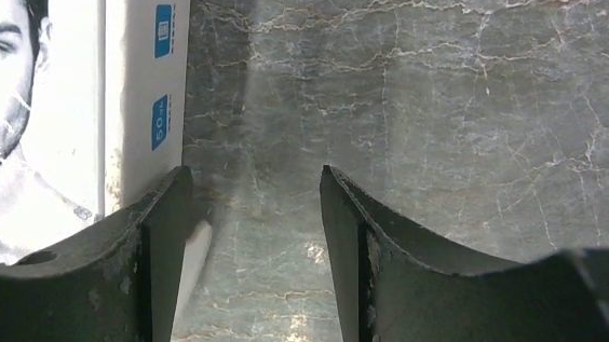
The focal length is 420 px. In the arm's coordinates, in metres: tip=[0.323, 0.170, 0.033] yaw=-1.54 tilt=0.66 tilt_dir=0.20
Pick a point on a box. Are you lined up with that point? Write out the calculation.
Box: pixel (53, 3)
Going straight down, the gripper lands at: (263, 158)
Gap right in the picture ≈ -0.043 m
Gap up in the picture ≈ 0.057 m
Picture right, in the arm's axes = (cos(yaw), sin(yaw)) = (cos(-1.54), sin(-1.54)) = (0.031, -1.000)
Picture up, in the arm's axes = (-sin(yaw), cos(yaw)) = (1.000, 0.031)
Move = gap right × picture right + gap up × picture up = -0.043 × (0.031, -1.000) + 0.057 × (1.000, 0.031) = (0.056, 0.045) m
Target = tip + move = (0.323, 0.170) + (0.056, 0.045) = (0.379, 0.215) m
Length of the move = √(0.056² + 0.045²) = 0.072 m
Lined up (within 0.02 m)? 0.072 ≥ 0.02, so no
